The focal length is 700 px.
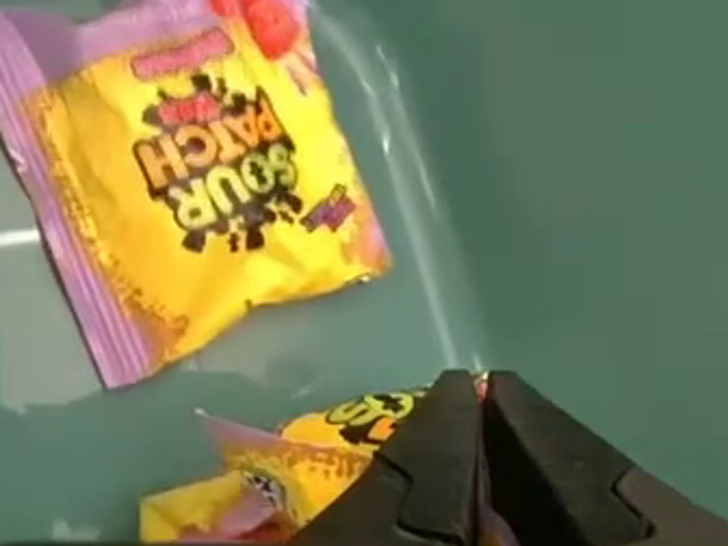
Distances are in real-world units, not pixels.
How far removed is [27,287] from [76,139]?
0.033 m

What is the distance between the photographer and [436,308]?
0.211 meters

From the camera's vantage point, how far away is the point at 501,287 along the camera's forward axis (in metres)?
0.204

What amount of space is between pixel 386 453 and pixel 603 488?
0.023 meters

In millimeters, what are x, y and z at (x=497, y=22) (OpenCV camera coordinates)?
(34, -63, 174)

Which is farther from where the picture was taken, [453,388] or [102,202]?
[102,202]

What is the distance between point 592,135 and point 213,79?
0.092 m

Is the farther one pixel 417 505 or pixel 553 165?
pixel 553 165

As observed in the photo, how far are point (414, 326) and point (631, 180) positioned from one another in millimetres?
75

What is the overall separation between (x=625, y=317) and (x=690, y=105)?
0.056 meters

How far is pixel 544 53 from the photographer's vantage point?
17.0cm

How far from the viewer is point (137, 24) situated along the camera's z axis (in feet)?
0.518

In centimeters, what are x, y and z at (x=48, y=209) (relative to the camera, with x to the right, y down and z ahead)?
(-6.8, -1.4, 15.7)

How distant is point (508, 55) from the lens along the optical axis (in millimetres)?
177

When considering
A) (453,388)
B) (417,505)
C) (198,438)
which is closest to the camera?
(417,505)

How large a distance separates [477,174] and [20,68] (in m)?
0.115

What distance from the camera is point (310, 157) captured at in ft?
0.587

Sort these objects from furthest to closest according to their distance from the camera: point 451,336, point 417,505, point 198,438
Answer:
point 451,336, point 198,438, point 417,505

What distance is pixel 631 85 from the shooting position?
15.7cm

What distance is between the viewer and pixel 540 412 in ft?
0.283

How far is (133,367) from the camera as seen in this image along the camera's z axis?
162 mm

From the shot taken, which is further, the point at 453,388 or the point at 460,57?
the point at 460,57

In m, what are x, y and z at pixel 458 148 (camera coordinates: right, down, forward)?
(0.027, -0.036, 0.199)
